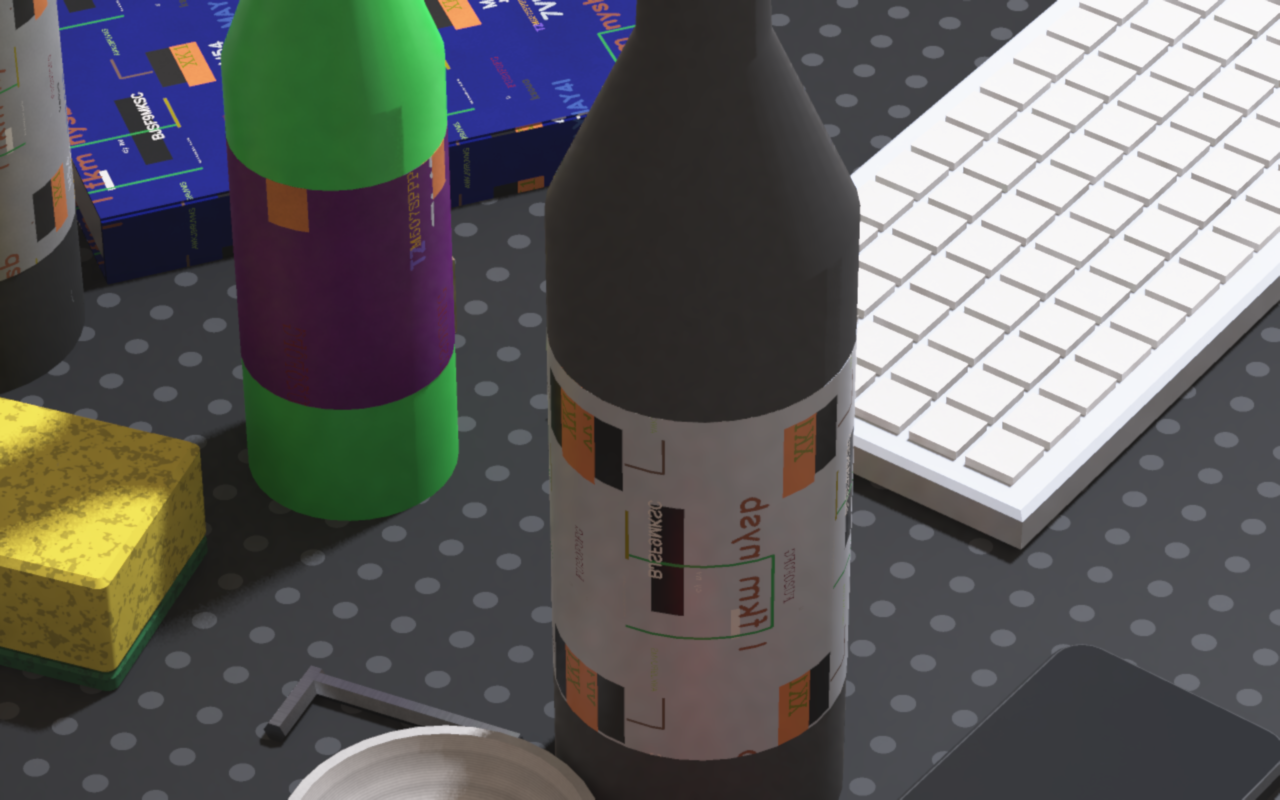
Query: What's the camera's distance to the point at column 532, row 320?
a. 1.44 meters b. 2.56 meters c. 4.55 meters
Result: a
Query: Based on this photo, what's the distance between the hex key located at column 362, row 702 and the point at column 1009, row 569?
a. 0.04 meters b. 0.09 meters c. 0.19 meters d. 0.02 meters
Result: c
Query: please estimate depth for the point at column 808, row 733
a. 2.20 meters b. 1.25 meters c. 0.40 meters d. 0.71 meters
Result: b
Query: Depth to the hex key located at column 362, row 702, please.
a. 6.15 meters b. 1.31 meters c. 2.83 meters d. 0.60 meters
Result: b
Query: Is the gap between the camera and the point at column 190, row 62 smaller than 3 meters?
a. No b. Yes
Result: b
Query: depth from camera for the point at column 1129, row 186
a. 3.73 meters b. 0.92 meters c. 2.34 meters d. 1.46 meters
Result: d
